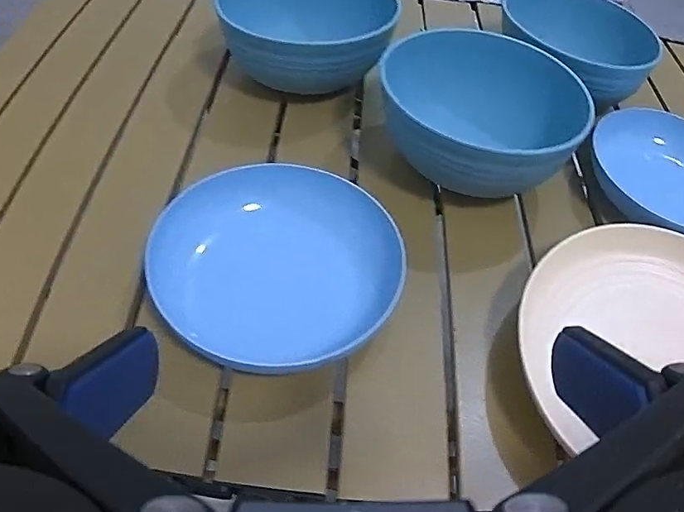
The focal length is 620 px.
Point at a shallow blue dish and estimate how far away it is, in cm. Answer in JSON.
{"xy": [274, 269], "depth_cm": 35.5}
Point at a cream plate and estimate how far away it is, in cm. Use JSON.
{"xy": [651, 291], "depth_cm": 36.6}
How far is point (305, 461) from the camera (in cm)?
27.9
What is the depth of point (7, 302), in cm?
32.0
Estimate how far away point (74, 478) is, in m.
0.063
